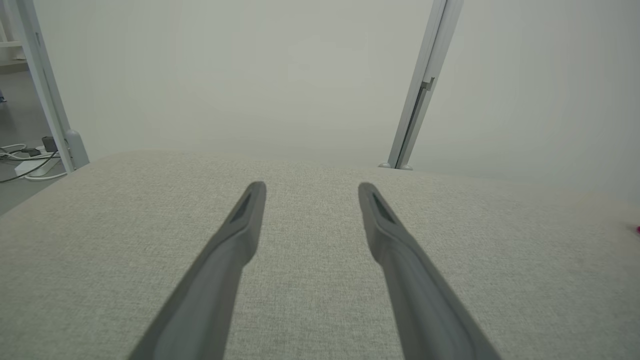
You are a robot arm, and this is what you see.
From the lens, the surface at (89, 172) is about 35.5 cm away.
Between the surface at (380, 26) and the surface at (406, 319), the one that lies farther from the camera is the surface at (380, 26).
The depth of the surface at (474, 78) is 64.1 cm.
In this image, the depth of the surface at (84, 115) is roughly 71.2 cm.
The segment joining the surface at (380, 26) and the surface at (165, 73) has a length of 56.8 cm.
